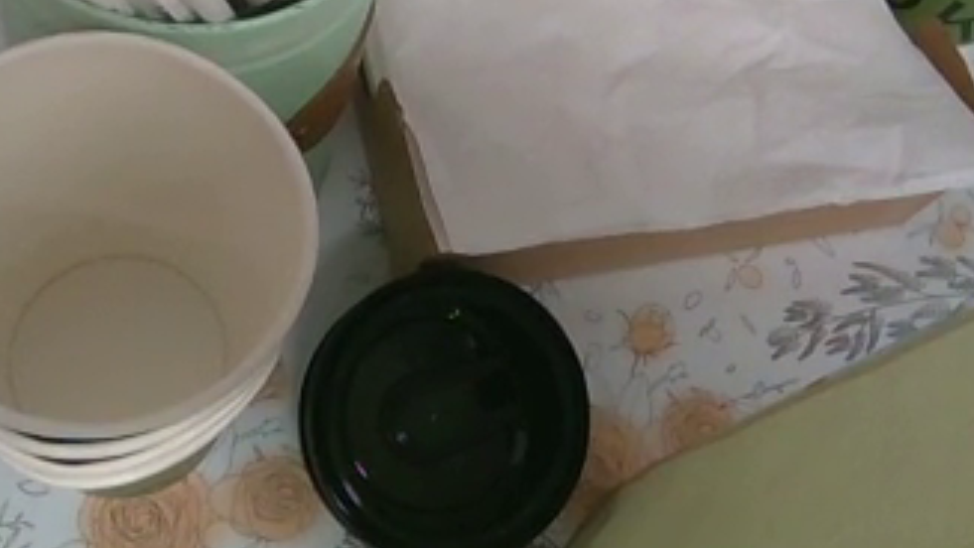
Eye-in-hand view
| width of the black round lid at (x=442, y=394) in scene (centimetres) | 9.0 |
